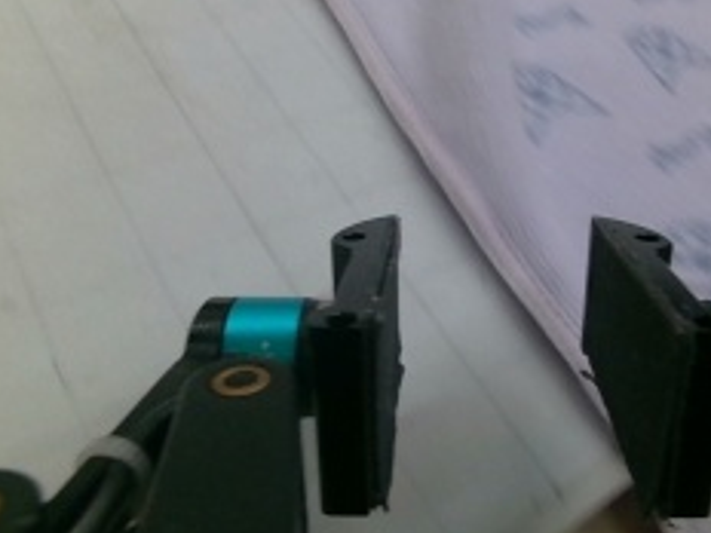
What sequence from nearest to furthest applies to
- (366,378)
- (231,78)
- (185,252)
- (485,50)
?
(366,378)
(185,252)
(231,78)
(485,50)

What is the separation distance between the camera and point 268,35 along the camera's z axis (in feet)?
0.56

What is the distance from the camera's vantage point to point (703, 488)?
0.237ft

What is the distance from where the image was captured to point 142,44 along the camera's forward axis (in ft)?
0.53

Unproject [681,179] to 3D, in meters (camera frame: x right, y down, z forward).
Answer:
(0.084, -0.022, 0.162)

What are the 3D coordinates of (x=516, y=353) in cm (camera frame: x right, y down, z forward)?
(3.1, 1.7, 12.5)

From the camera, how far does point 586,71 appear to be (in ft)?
0.60

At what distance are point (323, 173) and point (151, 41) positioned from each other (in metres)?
0.06

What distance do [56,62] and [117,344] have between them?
74 millimetres

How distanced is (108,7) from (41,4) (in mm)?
15

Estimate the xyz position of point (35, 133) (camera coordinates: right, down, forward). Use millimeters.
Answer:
(-64, -27, 140)

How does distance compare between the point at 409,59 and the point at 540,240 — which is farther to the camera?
the point at 409,59

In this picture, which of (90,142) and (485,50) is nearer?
(90,142)

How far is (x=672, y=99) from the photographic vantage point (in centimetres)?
18.2

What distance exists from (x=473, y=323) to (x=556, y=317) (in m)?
0.02

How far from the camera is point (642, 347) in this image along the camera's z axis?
0.255ft

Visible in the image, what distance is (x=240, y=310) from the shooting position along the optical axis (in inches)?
3.22

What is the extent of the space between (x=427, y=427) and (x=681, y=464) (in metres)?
0.05

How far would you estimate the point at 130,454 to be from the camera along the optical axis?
2.68 inches

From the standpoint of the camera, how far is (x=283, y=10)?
17.7cm

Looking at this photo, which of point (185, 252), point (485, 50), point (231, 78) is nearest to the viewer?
point (185, 252)

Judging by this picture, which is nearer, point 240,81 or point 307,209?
point 307,209

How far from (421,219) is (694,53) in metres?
0.12
